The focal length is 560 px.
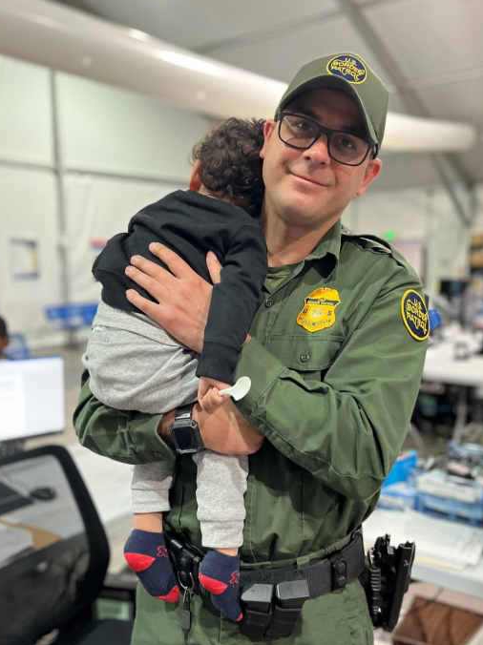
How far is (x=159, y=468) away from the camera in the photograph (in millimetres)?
973

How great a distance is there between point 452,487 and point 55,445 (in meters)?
1.22

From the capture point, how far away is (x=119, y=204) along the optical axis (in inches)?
369

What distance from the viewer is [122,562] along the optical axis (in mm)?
2913

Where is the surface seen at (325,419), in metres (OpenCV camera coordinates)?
(0.12, 0.14, 0.80)

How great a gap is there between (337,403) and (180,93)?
220 inches

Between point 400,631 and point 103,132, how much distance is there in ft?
28.5

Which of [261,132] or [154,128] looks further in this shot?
[154,128]

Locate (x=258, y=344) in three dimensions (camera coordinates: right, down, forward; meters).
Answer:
(0.03, 0.04, 0.86)

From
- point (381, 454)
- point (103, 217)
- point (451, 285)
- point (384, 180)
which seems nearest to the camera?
point (381, 454)

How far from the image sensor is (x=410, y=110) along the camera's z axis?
31.3 ft

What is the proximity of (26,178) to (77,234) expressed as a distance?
3.51 feet

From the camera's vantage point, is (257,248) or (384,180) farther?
(384,180)

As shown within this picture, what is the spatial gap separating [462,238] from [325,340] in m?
13.0

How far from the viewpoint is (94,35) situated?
4989 mm

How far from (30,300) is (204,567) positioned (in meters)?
8.02

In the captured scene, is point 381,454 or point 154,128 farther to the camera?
point 154,128

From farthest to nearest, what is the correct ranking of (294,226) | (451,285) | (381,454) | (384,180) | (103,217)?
(384,180) → (103,217) → (451,285) → (294,226) → (381,454)

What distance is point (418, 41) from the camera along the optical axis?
25.7 feet

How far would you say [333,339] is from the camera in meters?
0.93

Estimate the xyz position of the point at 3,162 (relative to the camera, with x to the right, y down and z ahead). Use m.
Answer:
(-3.21, -2.15, 7.85)

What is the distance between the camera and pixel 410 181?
1258cm

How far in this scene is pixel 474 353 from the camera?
5.43 meters
